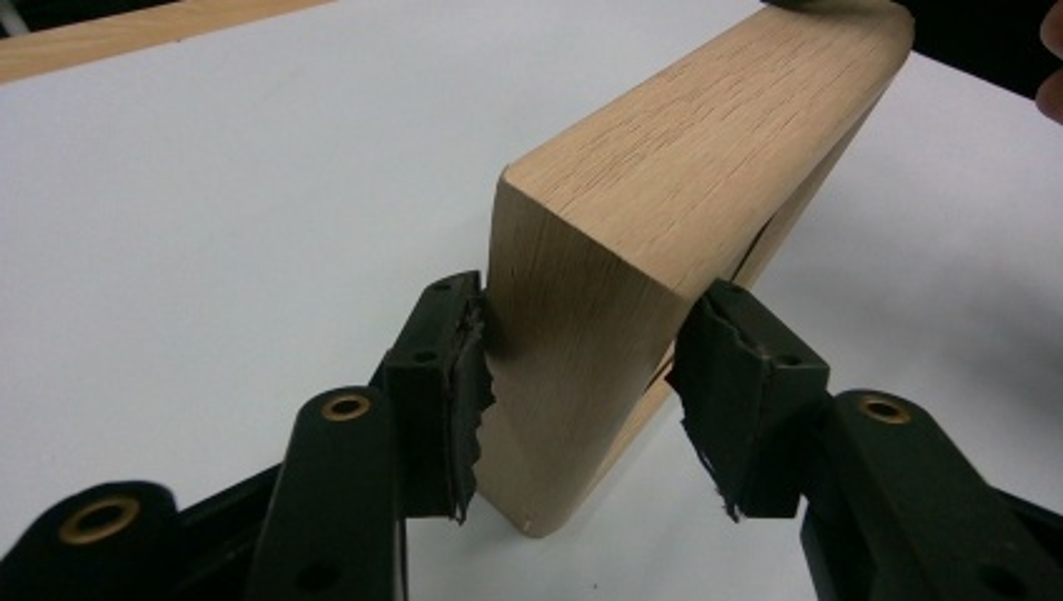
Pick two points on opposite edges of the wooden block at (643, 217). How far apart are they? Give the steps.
Physical span ≈ 3.5 cm
Opposite edges: (545, 142), (718, 275)
Apparent span = √((718 − 545)² + (275 − 142)²) = 218 px
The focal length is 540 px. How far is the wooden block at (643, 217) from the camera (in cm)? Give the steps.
Depth = focal length × physical span / apparent span = 540 × 3.5 / 218 = 8.7 cm
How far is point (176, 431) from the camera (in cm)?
17.0
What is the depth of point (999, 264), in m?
0.257
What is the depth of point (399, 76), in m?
0.310
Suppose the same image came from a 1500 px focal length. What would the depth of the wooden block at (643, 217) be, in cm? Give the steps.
Depth = focal length × physical span / apparent span = 1500 × 3.5 / 218 = 24.1 cm
